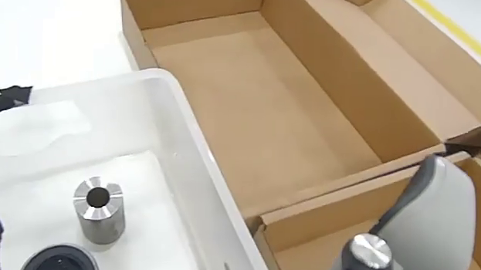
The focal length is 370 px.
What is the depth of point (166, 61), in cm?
45.3
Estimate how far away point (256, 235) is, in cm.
26.7
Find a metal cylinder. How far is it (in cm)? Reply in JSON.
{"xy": [98, 200], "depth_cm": 29.4}
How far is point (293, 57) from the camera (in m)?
0.475
